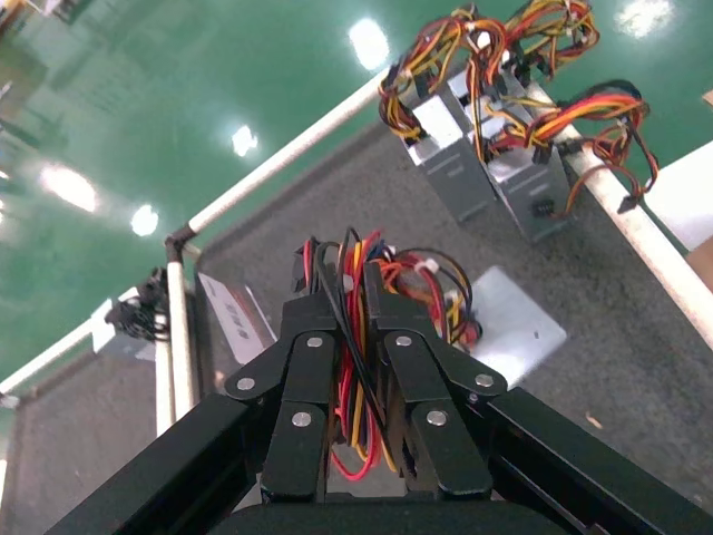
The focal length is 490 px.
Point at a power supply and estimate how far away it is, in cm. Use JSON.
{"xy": [516, 322], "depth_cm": 60.8}
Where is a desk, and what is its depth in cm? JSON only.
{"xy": [648, 358], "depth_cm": 51.1}
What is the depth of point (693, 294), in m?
0.449
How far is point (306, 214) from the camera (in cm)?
90.7
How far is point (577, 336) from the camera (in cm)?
56.1
